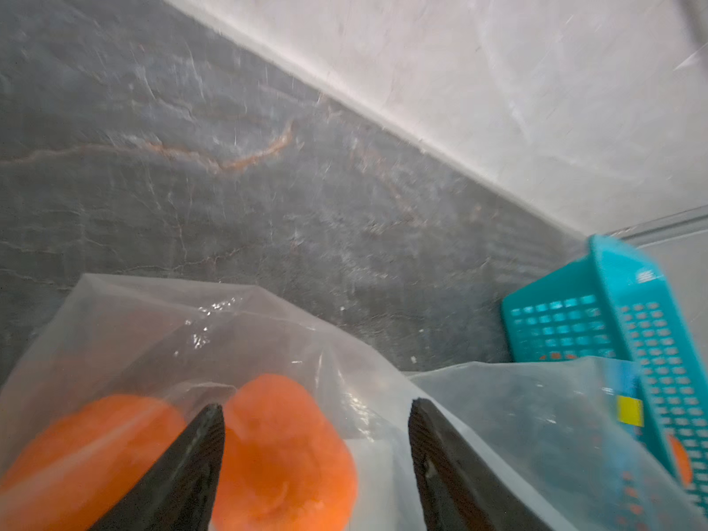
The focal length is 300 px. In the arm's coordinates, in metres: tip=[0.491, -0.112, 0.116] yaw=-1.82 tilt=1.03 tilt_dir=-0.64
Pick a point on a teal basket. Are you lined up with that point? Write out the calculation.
Teal basket: pixel (603, 308)
Spot straight below the gripper: (230, 415)
Offset right in the image ≈ 0.274 m
Offset up in the image ≈ 0.071 m
Image right, in the arm's axes = (cos(yaw), sin(yaw)) = (cos(-1.82), sin(-1.82)) = (-0.247, -0.969)
Image up, in the arm's axes = (-sin(yaw), cos(yaw)) = (0.969, -0.247)
Move = offset right × image right + offset up × image up = 0.274 × (-0.247, -0.969) + 0.071 × (0.969, -0.247) = (0.001, -0.283) m
Goal = tip + move = (0.491, -0.112) + (0.001, -0.283) = (0.492, -0.395) m
Distance to move = √(0.001² + (-0.283)²) = 0.283 m
Lined up (within 0.02 m)? 0.283 ≥ 0.02, so no
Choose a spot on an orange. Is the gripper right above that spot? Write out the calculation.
Orange: pixel (287, 482)
Spot straight below the gripper: (230, 415)
Offset right in the image ≈ 0.011 m
Offset up in the image ≈ -0.022 m
Image right, in the arm's axes = (cos(yaw), sin(yaw)) = (cos(-1.82), sin(-1.82)) = (-0.247, -0.969)
Image up, in the arm's axes = (-sin(yaw), cos(yaw)) = (0.969, -0.247)
Move = offset right × image right + offset up × image up = 0.011 × (-0.247, -0.969) + (-0.022) × (0.969, -0.247) = (-0.024, -0.005) m
Goal = tip + move = (0.491, -0.112) + (-0.024, -0.005) = (0.467, -0.117) m
Distance to move = √((-0.024)² + (-0.005)²) = 0.025 m
Lined up (within 0.02 m)? 0.025 ≥ 0.02, so no
